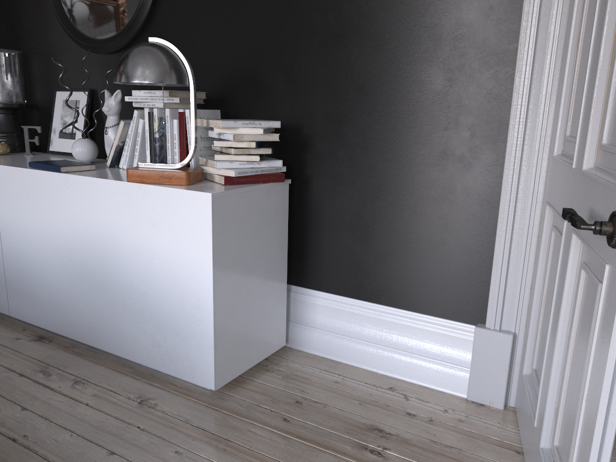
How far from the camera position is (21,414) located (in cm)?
211

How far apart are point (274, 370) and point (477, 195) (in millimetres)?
1219

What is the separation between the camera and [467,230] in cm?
223

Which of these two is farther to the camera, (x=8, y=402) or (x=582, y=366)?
(x=8, y=402)

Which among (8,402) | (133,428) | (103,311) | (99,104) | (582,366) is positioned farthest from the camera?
(99,104)

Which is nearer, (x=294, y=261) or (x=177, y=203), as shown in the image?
(x=177, y=203)

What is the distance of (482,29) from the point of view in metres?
2.05

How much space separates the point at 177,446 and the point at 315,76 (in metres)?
1.67

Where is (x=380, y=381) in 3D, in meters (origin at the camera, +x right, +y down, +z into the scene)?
(0.33, 0.64, 2.45)

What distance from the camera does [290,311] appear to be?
2756 millimetres

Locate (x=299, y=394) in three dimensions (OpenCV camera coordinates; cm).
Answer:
(-4, 67, 233)

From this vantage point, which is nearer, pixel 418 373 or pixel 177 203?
pixel 177 203

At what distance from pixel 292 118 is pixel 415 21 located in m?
0.71

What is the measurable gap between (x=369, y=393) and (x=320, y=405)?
24 cm

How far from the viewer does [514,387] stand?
2.25m

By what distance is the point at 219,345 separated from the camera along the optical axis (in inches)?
87.8

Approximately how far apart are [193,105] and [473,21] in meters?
1.16

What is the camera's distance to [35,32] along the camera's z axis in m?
3.39

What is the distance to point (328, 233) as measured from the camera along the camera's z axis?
2.57m

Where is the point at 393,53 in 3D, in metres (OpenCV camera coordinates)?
(0.36, -0.79, 2.24)

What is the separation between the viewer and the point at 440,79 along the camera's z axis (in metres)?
2.16

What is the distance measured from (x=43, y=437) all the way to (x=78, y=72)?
2.22 metres

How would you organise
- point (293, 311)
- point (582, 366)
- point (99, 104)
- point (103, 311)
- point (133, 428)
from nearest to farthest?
1. point (582, 366)
2. point (133, 428)
3. point (103, 311)
4. point (293, 311)
5. point (99, 104)
